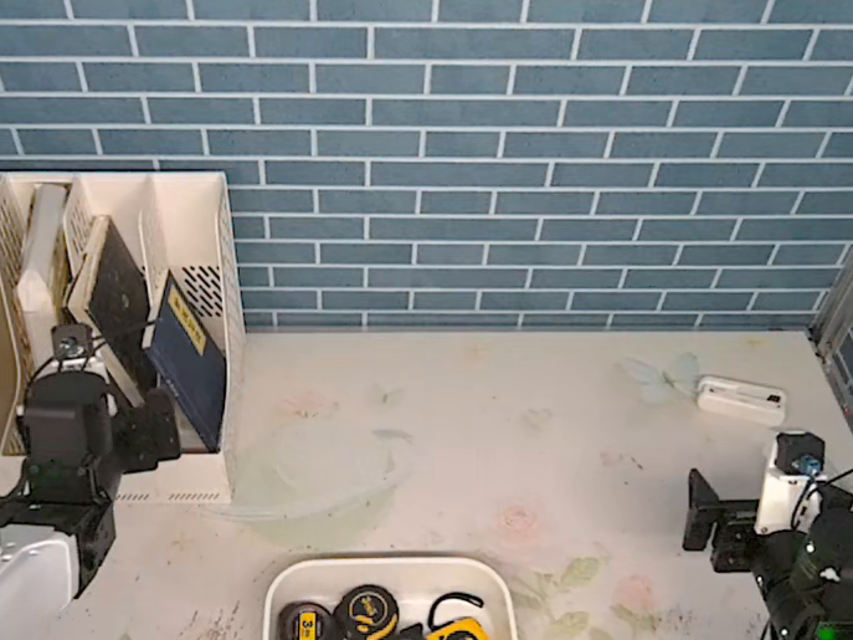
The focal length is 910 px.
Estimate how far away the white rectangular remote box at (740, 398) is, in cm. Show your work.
Actual size: about 11.5 cm
Edges: (696, 387), (785, 410)
Size in the image = sqrt((785 - 696)^2 + (410 - 387)^2) = 92 px
Distance = focal length * actual size / size in the image = 910 * 11.5 / 92 = 113.8 cm
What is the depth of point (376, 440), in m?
1.12
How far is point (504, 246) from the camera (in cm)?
115.4
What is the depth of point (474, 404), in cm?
116.3
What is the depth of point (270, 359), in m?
1.22
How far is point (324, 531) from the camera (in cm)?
103.6
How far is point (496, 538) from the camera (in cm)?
103.3
